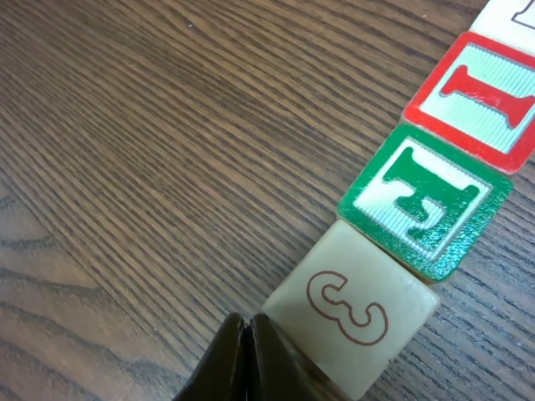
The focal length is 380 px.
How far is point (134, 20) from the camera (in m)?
0.172
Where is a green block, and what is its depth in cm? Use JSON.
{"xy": [426, 194], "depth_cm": 8.9}
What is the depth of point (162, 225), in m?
0.139
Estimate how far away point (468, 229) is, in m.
0.085
